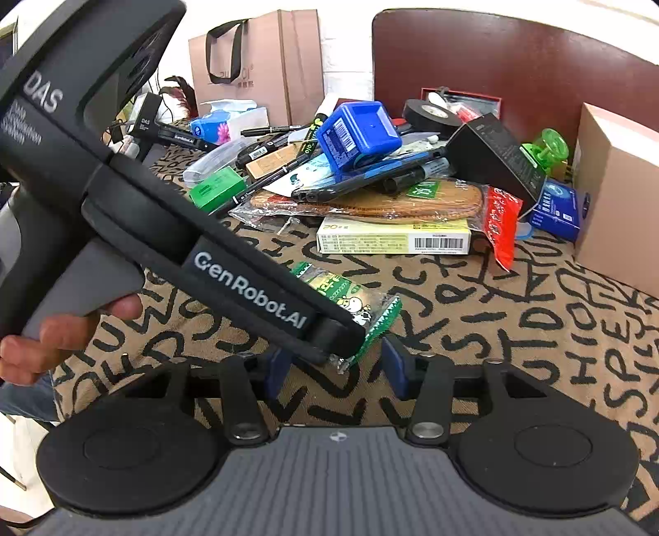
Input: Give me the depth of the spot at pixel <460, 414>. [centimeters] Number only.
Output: 14
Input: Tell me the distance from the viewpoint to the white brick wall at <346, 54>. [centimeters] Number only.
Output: 50
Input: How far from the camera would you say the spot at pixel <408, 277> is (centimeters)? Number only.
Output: 22
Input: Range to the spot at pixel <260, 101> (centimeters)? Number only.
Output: 53
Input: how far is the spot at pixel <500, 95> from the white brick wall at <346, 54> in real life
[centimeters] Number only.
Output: 31
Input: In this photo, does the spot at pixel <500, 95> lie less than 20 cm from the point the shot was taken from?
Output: No.
